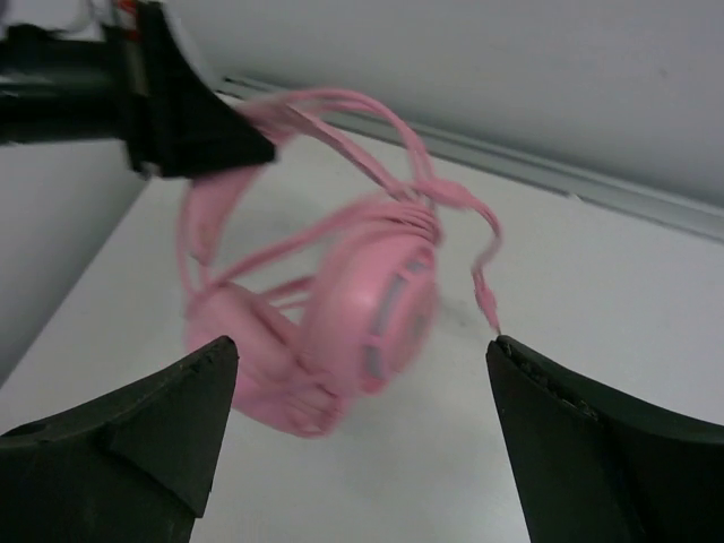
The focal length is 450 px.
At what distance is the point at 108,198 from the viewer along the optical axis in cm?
79.1

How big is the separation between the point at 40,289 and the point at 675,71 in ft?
3.08

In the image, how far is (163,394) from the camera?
0.307ft

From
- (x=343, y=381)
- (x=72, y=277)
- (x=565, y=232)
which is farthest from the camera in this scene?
(x=72, y=277)

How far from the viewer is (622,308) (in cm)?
49.3

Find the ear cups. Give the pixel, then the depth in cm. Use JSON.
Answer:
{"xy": [368, 310], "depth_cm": 20.8}

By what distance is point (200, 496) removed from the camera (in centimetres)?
11.4

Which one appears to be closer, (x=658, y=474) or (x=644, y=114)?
(x=658, y=474)

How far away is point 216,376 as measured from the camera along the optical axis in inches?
4.92

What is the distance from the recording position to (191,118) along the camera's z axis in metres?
0.28

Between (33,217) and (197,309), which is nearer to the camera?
(197,309)

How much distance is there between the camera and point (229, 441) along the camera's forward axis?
1.766 feet

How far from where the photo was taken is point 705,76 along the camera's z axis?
0.42m

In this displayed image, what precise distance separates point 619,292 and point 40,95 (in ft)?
1.78

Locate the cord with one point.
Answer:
[487,296]

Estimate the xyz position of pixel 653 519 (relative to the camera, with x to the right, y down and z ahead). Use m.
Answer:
(0.042, 0.036, 0.065)

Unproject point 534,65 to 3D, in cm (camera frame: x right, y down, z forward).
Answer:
(19.0, -23.8, 50.1)

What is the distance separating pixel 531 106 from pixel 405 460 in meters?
0.45

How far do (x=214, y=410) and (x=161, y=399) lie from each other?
0.107ft
